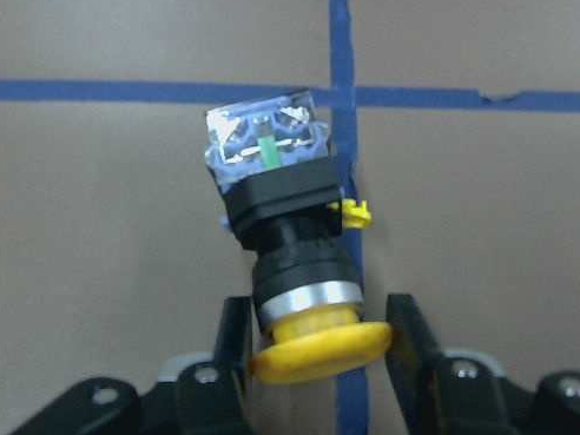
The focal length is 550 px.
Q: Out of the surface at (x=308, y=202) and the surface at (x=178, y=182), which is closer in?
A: The surface at (x=308, y=202) is nearer the lens.
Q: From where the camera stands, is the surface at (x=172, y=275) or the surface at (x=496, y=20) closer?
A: Going with the surface at (x=172, y=275).
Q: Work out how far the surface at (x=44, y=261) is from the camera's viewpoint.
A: Its depth is about 17.2 centimeters.
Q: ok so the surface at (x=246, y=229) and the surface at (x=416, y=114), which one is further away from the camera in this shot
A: It would be the surface at (x=416, y=114).
